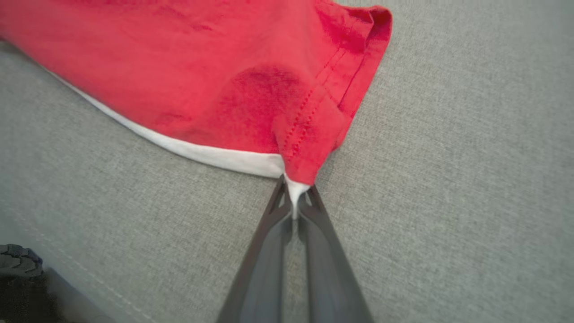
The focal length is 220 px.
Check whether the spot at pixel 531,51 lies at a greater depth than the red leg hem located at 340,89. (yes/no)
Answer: Yes
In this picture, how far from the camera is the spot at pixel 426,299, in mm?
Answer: The depth is 83 mm.
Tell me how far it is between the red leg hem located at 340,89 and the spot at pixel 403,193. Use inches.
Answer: Straight line: 2.5 in.
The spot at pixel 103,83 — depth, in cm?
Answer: Looks like 12.1 cm.
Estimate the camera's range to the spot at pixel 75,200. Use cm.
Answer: Roughly 10.8 cm from the viewpoint.
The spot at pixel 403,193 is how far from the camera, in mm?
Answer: Roughly 99 mm.
